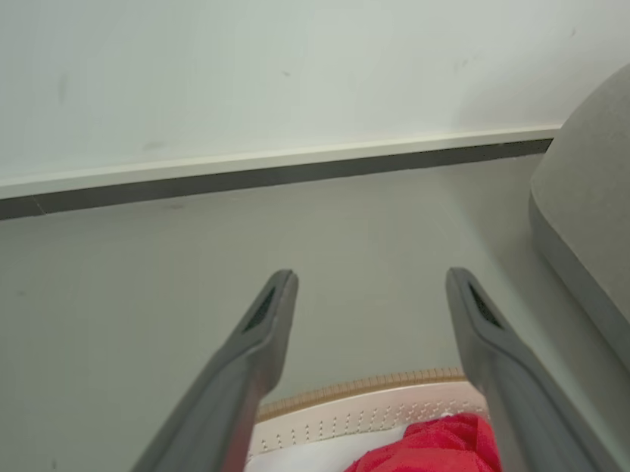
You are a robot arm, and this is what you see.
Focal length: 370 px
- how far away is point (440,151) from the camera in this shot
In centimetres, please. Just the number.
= 70.6
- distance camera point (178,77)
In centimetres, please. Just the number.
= 51.5
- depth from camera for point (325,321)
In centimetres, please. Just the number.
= 50.7
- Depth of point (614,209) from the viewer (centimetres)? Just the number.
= 38.1
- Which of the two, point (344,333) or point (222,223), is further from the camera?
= point (222,223)
